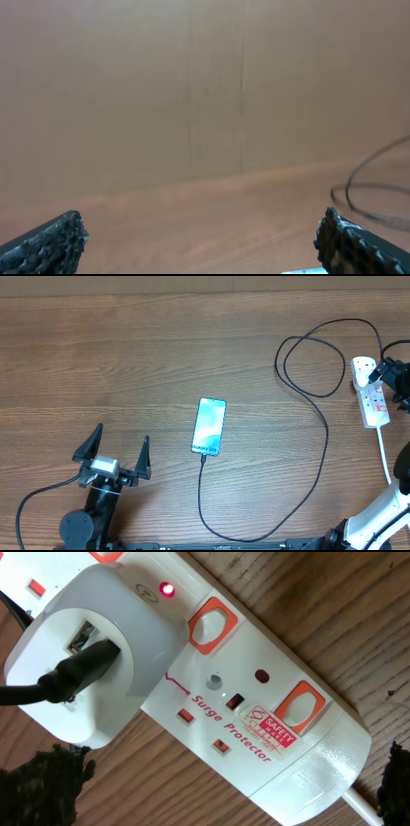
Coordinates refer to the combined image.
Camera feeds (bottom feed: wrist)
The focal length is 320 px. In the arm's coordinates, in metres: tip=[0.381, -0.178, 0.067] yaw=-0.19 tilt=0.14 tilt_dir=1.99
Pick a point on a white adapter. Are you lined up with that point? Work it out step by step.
White adapter: at (115, 691)
Where the gripper would land: (243, 696)
Offset right in the picture ~ -0.042 m
Offset up in the picture ~ 0.015 m
Picture right, in the arm's axes = (cos(yaw), sin(yaw)) = (cos(-0.19), sin(-0.19)) = (0.982, -0.189)
Picture up, in the arm's axes = (-sin(yaw), cos(yaw)) = (0.189, 0.982)
Move = offset right * picture right + offset up * picture up = -0.042 * (0.982, -0.189) + 0.015 * (0.189, 0.982) = (-0.038, 0.023) m
Target = tip + move = (0.381, -0.178) + (-0.038, 0.023) = (0.343, -0.155) m
Distance to move = sqrt((-0.038)**2 + 0.023**2) = 0.044 m
Lined up (within 0.02 m)? 0.044 >= 0.02, so no
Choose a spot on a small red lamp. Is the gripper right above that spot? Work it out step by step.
Small red lamp: at (166, 591)
Where the gripper would land: (243, 696)
Offset right in the picture ~ -0.033 m
Offset up in the picture ~ 0.045 m
Picture right, in the arm's axes = (cos(yaw), sin(yaw)) = (cos(-0.19), sin(-0.19)) = (0.982, -0.189)
Picture up, in the arm's axes = (-sin(yaw), cos(yaw)) = (0.189, 0.982)
Move = offset right * picture right + offset up * picture up = -0.033 * (0.982, -0.189) + 0.045 * (0.189, 0.982) = (-0.024, 0.050) m
Target = tip + move = (0.381, -0.178) + (-0.024, 0.050) = (0.357, -0.128) m
Distance to move = sqrt((-0.024)**2 + 0.050**2) = 0.055 m
Lined up (within 0.02 m)? 0.055 >= 0.02, so no
